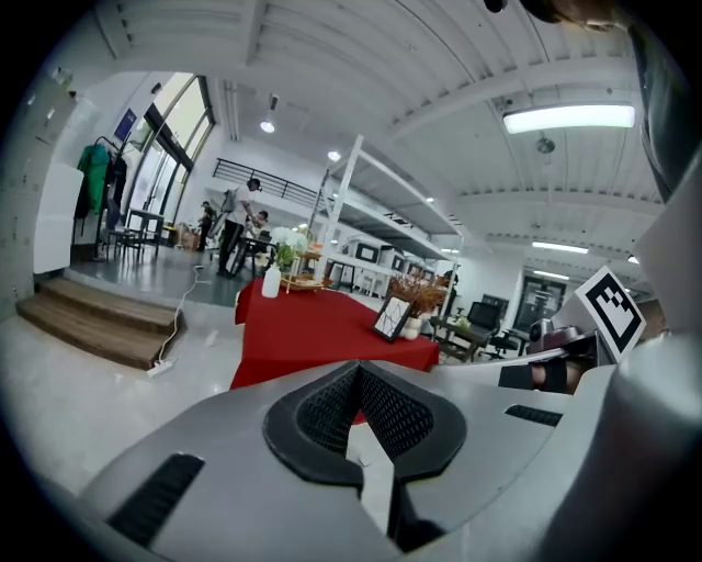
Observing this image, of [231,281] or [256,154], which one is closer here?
[231,281]

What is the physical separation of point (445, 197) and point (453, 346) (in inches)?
97.97

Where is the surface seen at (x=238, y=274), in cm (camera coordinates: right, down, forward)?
(-203.4, -8.5, 257.1)

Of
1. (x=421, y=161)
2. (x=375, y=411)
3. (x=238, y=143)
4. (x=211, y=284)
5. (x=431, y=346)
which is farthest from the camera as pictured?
(x=238, y=143)

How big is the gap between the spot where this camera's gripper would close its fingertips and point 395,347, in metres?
0.389

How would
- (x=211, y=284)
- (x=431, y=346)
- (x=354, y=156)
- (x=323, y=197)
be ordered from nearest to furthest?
1. (x=431, y=346)
2. (x=354, y=156)
3. (x=323, y=197)
4. (x=211, y=284)

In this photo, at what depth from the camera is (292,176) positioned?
5305mm

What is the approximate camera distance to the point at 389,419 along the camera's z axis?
0.229ft

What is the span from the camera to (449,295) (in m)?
2.194

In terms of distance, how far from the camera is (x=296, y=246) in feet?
1.899

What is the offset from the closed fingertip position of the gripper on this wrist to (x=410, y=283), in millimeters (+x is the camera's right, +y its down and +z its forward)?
(181, -40, 431)

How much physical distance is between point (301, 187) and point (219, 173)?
2975 mm

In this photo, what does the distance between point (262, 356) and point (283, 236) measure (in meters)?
0.413

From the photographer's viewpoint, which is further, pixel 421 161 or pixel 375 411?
pixel 421 161

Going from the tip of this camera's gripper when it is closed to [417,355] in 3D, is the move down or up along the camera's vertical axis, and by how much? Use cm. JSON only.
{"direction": "down", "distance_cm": 18.7}

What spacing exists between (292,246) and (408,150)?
96.16 inches

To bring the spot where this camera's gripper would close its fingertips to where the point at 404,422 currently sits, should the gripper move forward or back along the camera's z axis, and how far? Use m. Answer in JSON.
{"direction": "back", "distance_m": 0.049}

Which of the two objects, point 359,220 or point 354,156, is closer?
point 354,156

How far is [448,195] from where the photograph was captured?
2.612 metres

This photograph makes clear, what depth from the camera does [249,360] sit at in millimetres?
239

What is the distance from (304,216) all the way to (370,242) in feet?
16.636

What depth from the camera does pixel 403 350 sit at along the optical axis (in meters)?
0.445

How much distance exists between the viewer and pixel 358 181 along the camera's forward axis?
157.6cm

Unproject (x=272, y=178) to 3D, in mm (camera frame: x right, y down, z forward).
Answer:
(-2907, -3604, 5010)

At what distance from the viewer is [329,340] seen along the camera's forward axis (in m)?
0.399

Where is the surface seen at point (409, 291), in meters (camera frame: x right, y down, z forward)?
(0.180, 0.038, 0.527)

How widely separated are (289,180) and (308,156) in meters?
1.160
